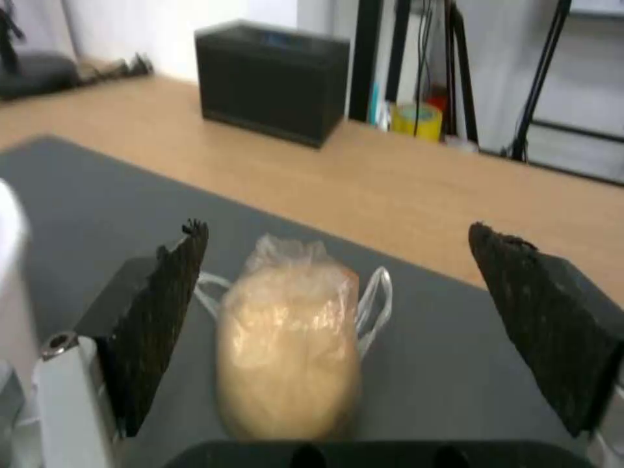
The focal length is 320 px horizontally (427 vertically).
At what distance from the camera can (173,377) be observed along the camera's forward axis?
20.0 centimetres

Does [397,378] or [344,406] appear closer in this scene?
[344,406]

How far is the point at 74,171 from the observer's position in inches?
14.18

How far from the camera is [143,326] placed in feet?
0.269

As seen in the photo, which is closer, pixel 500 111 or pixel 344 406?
pixel 344 406

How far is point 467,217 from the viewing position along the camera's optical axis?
0.351 m

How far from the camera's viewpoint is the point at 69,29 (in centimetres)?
68.6

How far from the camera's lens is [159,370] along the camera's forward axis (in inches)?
3.46

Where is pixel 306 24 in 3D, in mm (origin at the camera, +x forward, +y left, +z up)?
(563, 11, 285)

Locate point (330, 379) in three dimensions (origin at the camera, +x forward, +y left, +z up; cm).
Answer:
(16.2, -0.9, -5.5)

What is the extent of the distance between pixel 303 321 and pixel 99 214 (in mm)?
257

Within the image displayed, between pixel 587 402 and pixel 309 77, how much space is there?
39.4cm

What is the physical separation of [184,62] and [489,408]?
65.6cm

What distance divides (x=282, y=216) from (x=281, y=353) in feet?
0.602

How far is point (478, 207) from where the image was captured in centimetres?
36.8

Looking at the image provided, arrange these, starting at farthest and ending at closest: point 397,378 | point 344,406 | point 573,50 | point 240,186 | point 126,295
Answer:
point 573,50 → point 240,186 → point 397,378 → point 344,406 → point 126,295

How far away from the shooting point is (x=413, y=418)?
0.193 m
